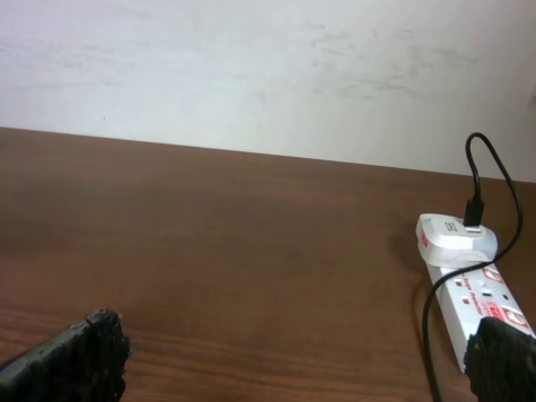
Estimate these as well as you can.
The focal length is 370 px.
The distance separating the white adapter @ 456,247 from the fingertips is 11.5 in.
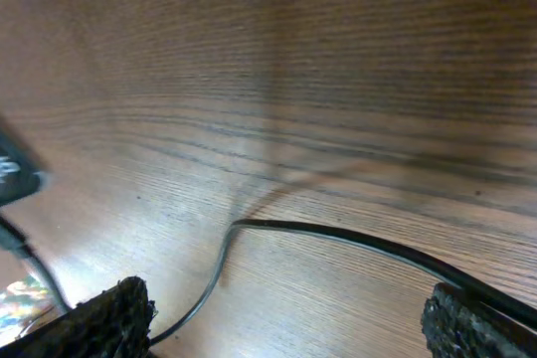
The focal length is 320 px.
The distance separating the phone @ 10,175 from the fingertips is 4.6 in.
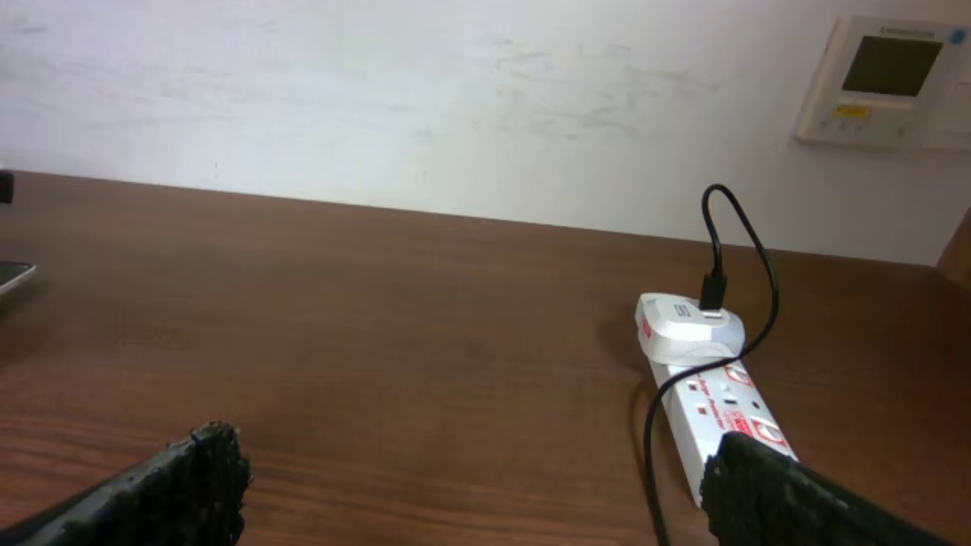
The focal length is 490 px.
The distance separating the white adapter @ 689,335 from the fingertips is 11.5 in.
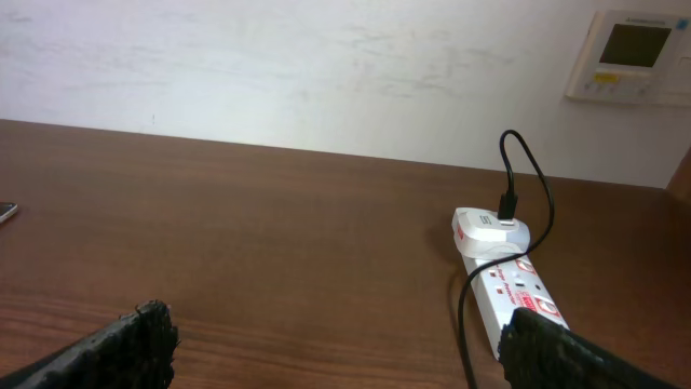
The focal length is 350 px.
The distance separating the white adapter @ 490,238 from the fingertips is 11.5 in.
